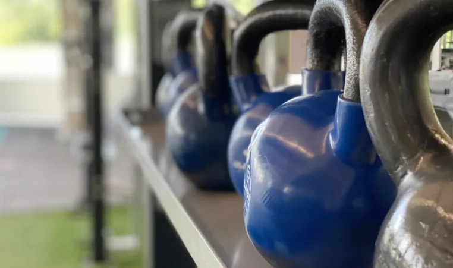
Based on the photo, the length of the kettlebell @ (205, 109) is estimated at 0.9ft.
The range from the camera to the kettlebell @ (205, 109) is 4.0ft.
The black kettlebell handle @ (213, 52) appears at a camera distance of 3.8ft.
